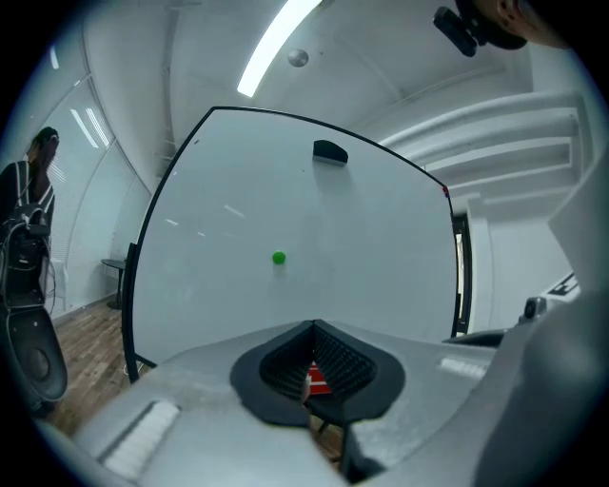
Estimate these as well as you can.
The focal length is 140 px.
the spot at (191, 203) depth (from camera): 30.9 centimeters
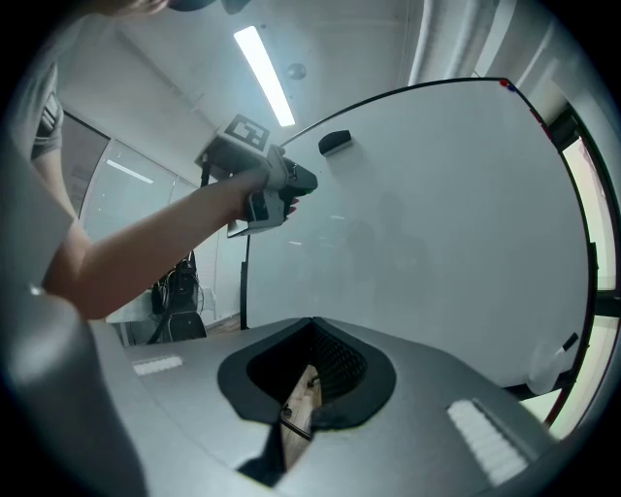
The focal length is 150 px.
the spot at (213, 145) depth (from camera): 13.8 centimeters
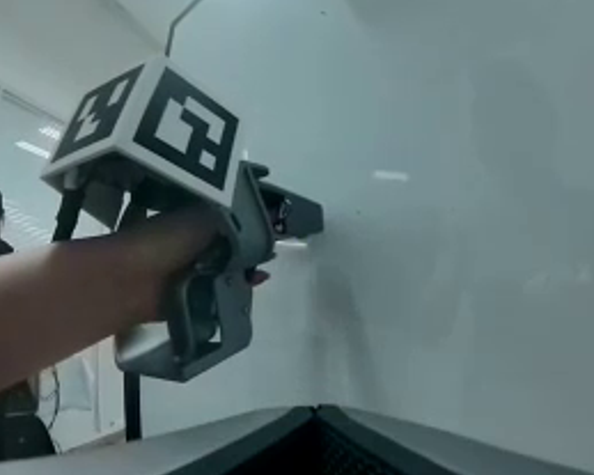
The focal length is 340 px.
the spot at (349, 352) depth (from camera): 28.8 centimeters
